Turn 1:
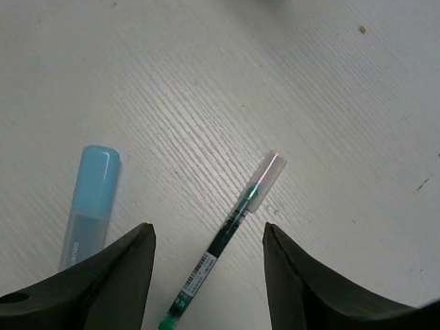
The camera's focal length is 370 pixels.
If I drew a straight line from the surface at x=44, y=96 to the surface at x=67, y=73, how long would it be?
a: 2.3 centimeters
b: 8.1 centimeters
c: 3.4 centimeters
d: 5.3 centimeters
a
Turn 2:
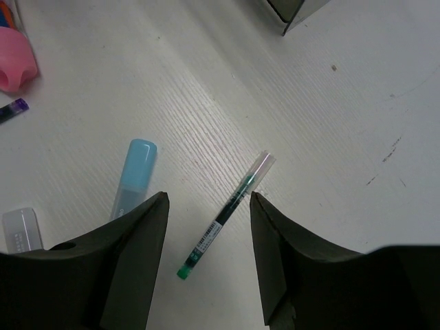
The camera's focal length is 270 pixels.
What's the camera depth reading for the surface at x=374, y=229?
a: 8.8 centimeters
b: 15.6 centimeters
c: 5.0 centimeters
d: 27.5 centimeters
d
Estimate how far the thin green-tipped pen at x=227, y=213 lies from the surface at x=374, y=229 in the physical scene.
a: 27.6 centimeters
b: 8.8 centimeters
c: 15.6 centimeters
c
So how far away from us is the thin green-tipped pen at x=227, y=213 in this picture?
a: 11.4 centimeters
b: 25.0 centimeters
b
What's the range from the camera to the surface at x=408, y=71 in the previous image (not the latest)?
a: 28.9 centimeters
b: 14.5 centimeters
a
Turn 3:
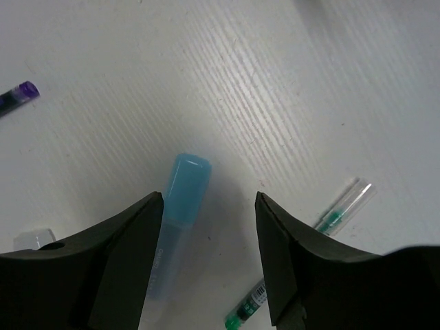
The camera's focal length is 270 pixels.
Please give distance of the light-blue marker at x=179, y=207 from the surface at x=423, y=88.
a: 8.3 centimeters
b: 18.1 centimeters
b
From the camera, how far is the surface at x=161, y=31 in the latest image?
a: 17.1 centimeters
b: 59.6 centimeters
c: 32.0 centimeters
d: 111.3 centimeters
a
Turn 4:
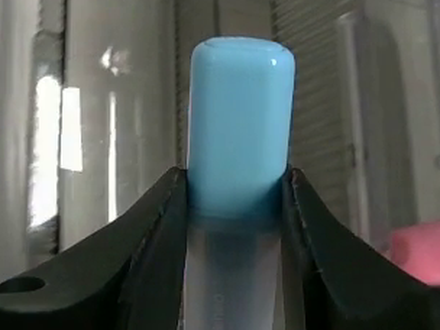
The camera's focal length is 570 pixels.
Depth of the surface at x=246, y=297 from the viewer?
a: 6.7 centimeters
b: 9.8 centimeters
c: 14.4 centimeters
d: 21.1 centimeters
c
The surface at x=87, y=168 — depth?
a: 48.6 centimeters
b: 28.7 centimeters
b
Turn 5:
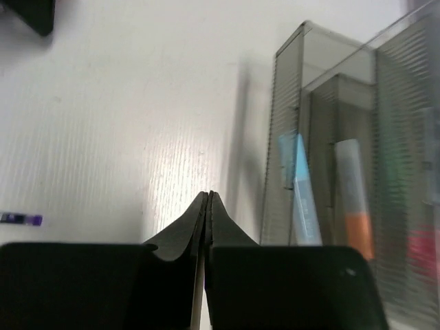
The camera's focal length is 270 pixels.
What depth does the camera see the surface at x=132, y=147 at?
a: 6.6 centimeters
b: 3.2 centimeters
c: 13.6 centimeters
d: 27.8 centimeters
d
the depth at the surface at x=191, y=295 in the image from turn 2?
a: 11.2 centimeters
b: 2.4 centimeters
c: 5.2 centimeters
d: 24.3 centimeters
d
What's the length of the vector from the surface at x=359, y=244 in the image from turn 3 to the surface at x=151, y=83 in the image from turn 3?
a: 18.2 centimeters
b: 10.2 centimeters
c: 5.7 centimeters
a
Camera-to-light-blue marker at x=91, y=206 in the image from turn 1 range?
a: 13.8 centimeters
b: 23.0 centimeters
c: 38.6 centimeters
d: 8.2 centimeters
b
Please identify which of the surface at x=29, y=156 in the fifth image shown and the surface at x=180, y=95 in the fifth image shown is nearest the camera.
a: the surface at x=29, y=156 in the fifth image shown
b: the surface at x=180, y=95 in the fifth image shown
a
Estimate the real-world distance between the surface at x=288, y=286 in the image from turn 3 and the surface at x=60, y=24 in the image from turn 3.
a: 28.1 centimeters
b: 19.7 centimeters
b
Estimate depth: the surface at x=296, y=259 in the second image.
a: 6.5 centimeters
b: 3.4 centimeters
a
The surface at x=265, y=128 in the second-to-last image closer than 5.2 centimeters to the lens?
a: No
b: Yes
a
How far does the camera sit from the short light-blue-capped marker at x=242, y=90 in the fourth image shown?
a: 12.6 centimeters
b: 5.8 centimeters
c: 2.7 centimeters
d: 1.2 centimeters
a
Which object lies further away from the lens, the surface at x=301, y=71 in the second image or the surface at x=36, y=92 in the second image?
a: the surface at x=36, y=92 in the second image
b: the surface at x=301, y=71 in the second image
b
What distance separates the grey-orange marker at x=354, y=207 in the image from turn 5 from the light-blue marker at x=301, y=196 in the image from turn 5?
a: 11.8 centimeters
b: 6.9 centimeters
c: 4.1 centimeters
b
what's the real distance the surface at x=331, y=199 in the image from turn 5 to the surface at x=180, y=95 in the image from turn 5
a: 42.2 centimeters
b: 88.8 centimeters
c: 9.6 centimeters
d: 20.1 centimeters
d
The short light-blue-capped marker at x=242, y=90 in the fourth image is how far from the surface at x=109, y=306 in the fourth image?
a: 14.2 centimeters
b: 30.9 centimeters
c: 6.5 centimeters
c
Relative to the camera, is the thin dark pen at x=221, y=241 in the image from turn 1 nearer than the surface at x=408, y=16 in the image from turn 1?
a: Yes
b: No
a
